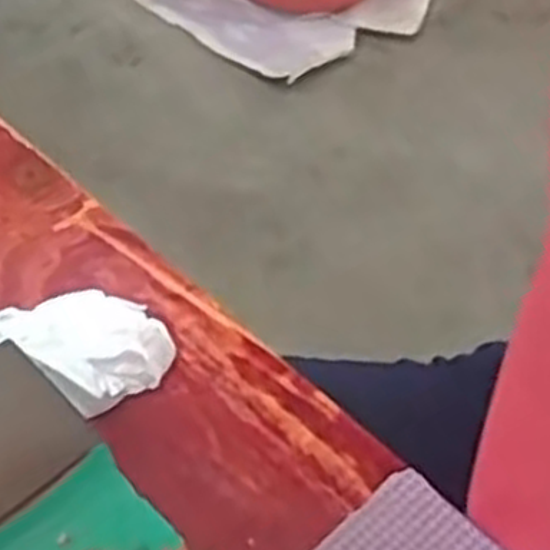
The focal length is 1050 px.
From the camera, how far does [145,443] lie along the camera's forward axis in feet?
1.226

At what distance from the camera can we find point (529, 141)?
155.0cm

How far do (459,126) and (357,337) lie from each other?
450 mm

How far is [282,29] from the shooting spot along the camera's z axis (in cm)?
166.9

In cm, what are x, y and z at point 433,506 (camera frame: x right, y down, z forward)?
(5.2, 7.6, 35.9)

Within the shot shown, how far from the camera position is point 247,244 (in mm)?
1368

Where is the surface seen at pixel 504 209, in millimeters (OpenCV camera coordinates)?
(314, -91, 1461)

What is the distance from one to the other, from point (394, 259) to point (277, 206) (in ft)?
0.573

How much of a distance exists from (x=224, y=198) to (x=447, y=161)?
13.26 inches

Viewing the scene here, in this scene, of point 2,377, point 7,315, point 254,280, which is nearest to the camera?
point 2,377

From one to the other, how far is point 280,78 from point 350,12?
21.2 cm

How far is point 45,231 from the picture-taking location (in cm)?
42.8

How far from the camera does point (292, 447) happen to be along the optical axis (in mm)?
378

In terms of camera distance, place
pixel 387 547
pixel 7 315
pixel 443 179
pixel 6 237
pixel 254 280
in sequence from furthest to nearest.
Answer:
pixel 443 179
pixel 254 280
pixel 6 237
pixel 7 315
pixel 387 547

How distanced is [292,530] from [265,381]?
2.30 inches

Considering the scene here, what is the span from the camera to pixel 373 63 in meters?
1.641

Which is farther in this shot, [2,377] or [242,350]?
[242,350]

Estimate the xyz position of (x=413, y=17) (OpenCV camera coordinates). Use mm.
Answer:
(228, -426, 1722)

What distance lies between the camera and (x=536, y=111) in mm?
1586

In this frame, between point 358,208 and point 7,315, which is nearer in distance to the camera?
point 7,315

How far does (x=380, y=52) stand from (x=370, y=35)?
36 millimetres

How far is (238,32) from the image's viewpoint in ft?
5.481

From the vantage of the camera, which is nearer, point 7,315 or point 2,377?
point 2,377
